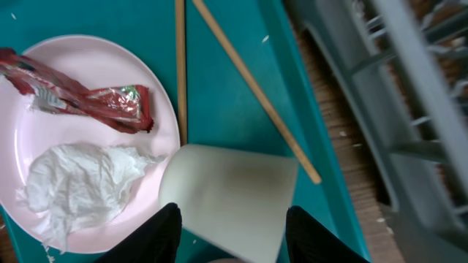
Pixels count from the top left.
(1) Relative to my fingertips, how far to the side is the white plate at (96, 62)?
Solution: left: 125 millimeters
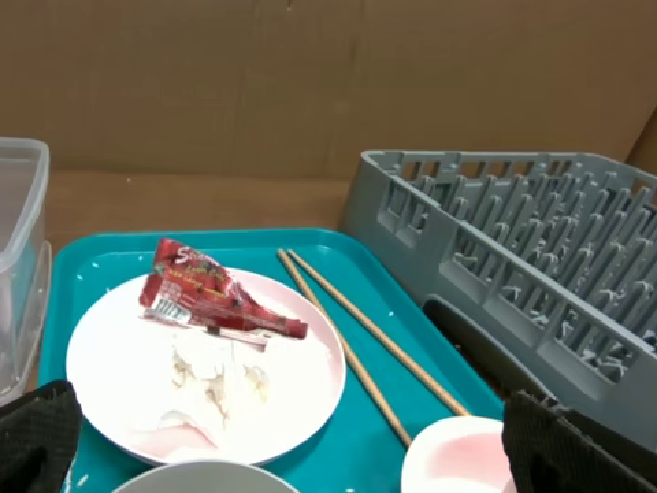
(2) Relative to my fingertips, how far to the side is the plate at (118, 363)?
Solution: left: 114 millimeters
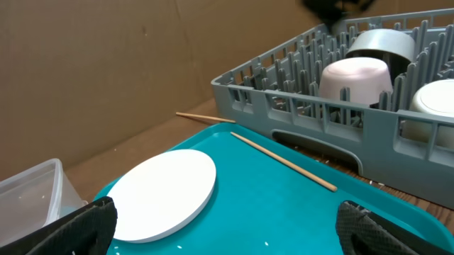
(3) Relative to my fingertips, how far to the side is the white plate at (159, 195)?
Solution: left: 107 millimeters
